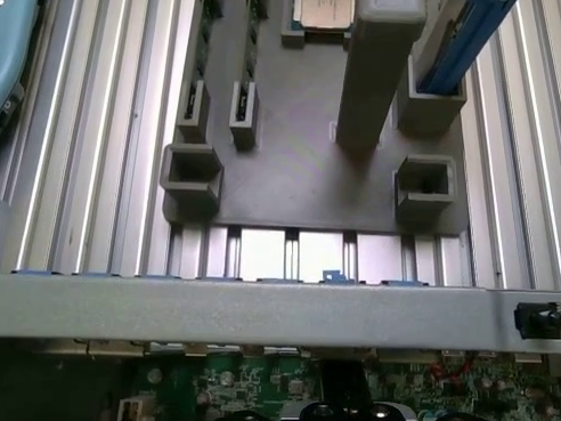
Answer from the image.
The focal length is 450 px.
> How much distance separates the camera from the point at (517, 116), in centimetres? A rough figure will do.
approximately 33 centimetres
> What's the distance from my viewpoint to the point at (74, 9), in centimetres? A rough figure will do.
approximately 37 centimetres
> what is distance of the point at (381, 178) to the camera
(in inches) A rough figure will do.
approximately 12 inches
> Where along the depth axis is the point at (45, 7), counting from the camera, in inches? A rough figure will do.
approximately 15 inches
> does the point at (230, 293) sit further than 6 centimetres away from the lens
yes
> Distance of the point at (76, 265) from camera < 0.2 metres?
no
